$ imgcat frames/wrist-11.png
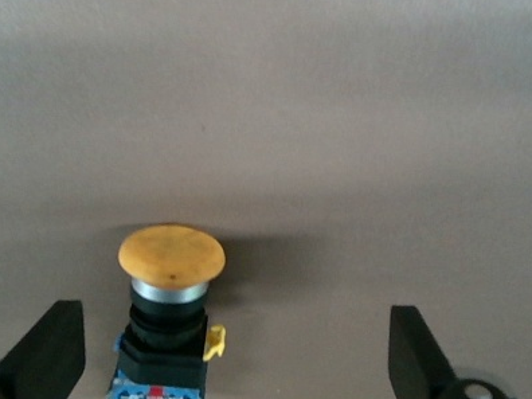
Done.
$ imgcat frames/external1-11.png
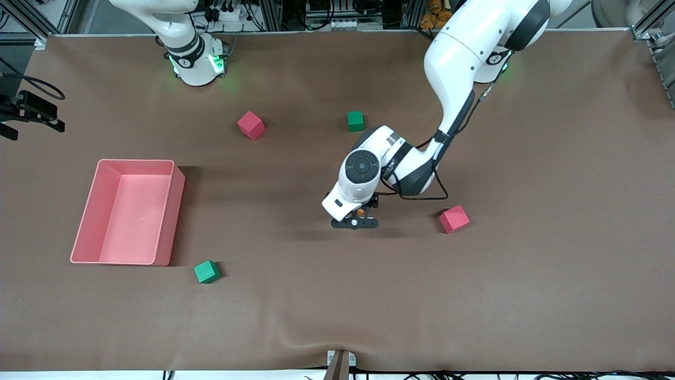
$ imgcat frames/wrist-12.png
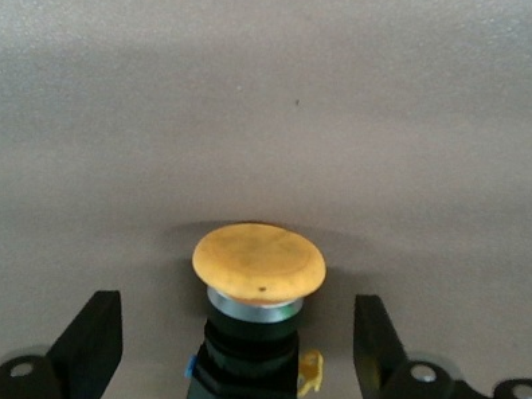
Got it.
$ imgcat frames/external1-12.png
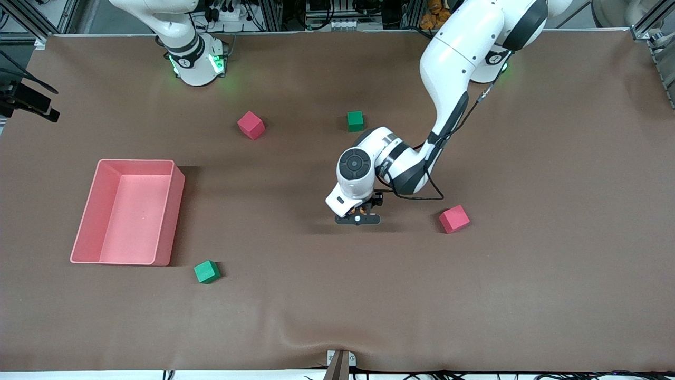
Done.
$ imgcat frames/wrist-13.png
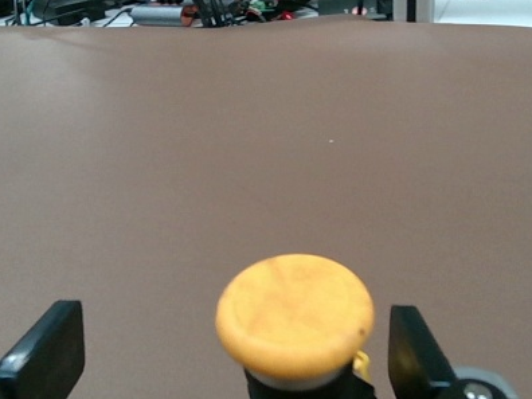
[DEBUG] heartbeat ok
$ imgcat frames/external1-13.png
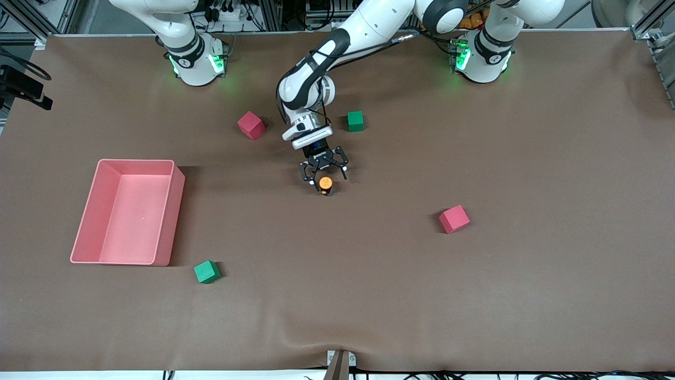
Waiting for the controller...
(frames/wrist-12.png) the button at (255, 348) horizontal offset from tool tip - Right 6 mm.
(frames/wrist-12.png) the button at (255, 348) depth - 150 mm.
